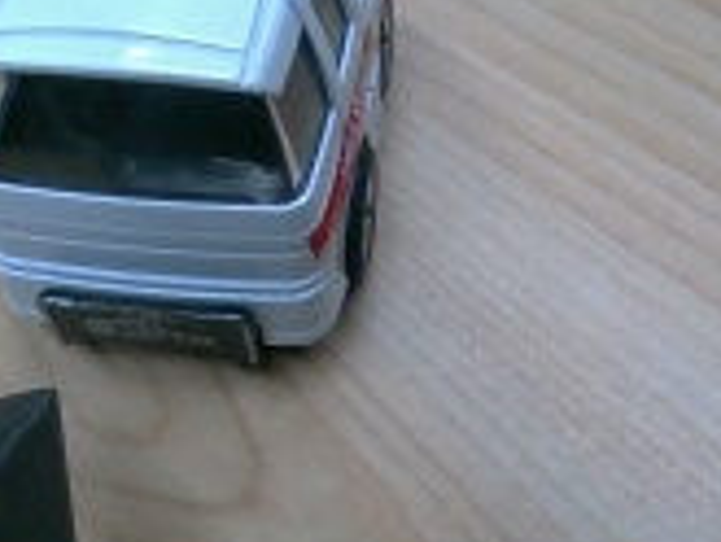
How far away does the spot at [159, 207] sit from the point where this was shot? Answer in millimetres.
about 95 mm
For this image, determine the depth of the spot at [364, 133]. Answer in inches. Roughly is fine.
about 4 in
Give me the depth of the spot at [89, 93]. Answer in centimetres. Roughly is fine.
about 9 cm
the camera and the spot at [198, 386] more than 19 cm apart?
no
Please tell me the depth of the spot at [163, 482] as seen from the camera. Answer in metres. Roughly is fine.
about 0.10 m
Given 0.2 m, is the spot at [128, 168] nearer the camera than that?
yes
